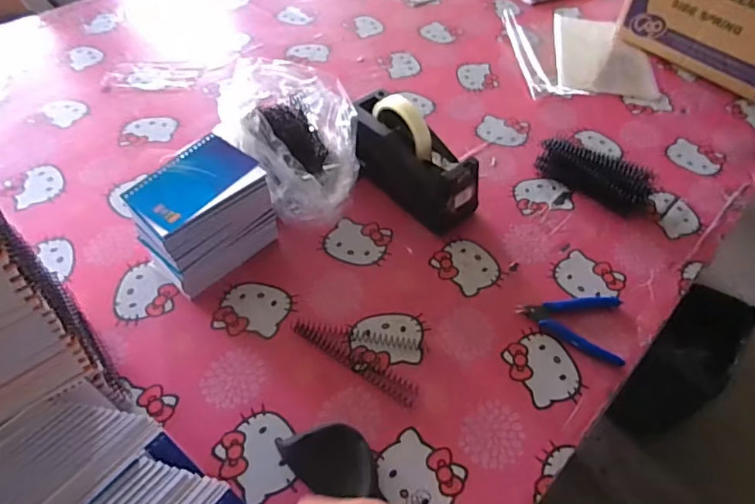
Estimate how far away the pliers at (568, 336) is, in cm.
57.3
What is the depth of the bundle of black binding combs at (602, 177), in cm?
70.7
